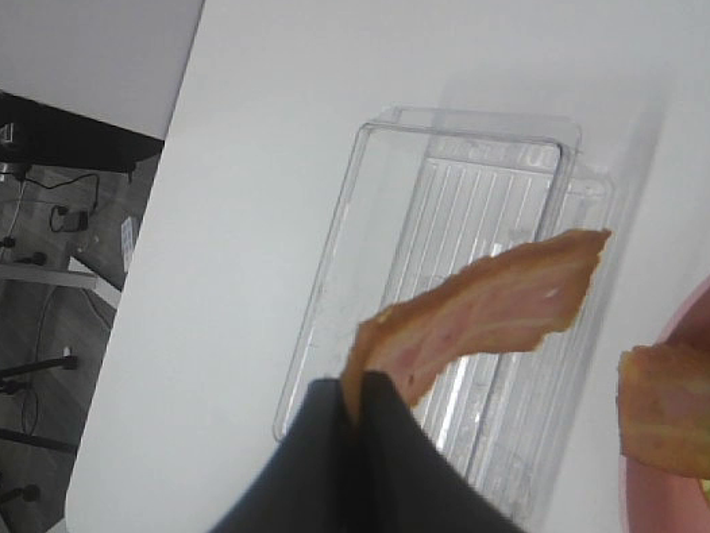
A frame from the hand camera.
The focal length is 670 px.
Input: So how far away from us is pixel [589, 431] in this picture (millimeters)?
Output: 301 millimeters
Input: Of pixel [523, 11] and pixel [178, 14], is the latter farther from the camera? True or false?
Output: true
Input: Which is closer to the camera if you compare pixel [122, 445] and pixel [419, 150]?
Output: pixel [419, 150]
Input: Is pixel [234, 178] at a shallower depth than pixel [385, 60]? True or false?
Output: false
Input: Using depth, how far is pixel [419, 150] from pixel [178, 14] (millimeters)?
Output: 352 millimeters
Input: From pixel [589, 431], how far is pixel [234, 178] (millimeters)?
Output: 351 millimeters
